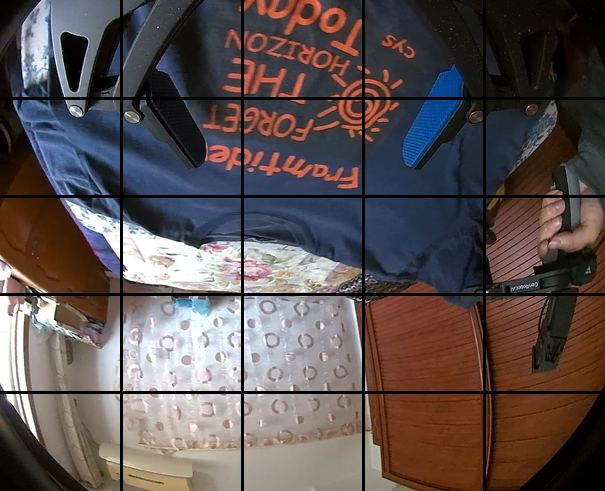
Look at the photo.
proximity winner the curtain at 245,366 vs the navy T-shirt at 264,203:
the navy T-shirt
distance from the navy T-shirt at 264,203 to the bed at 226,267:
2.9 feet
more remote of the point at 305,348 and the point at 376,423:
the point at 305,348
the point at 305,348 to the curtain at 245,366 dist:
1.8 feet
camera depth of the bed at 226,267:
3.5 feet
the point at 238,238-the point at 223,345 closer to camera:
the point at 238,238
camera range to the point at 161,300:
5.4 feet
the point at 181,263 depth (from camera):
3.2 feet
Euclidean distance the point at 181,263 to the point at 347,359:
5.7 feet
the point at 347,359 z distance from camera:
6.5 feet
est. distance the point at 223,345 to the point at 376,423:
4.3 feet
